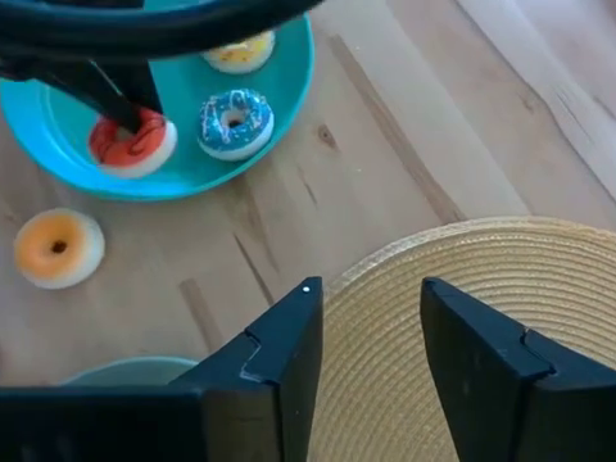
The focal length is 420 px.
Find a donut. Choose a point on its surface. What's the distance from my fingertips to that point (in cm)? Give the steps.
Where the fingertips would meet: pixel (381, 303), depth: about 10.9 cm
Donut: pixel (58, 239), depth: about 24.3 cm
Ahead = object depth - fingertip depth = 24.3 - 10.9 = 13.4 cm
Right of the fingertips: about -17.6 cm
Down from the fingertips: about -1.4 cm
Straight-line distance = sqrt(ahead^2 + right^2 + down^2) = sqrt(13.4^2 + (-17.6)^2 + (-1.4)^2) = 22.2 cm
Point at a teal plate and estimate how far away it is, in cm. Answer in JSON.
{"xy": [50, 121], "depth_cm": 26.6}
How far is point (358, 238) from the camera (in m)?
0.266
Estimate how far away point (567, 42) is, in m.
0.308
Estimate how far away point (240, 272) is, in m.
0.258
